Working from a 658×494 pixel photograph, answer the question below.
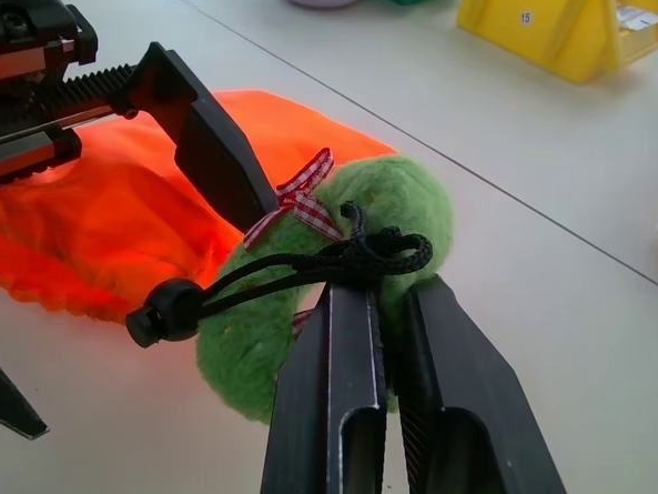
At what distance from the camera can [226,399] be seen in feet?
0.326

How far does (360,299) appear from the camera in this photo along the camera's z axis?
76 mm

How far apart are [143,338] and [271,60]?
316 millimetres

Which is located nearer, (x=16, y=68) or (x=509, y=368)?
(x=509, y=368)

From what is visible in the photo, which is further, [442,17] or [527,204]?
[442,17]

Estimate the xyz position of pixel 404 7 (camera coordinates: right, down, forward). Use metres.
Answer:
(0.084, -0.266, 0.486)

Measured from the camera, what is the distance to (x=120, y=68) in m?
0.153

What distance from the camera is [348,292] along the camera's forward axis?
7.8 cm

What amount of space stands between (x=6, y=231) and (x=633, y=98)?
47.5cm

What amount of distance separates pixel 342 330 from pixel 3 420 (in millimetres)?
75

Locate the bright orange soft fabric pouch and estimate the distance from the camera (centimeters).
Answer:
[107,210], 17.9 centimeters

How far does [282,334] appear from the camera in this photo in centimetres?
9.7

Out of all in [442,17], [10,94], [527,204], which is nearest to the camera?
[10,94]

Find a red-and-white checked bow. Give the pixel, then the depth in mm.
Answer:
[315, 214], 106 mm

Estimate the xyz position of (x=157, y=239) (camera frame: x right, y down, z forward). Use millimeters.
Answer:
(-71, -3, 181)

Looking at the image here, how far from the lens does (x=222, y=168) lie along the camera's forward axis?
0.452 feet

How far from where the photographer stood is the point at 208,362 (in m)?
0.102

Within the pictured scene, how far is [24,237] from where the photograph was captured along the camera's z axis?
0.569ft

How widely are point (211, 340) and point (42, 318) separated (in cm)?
12.1
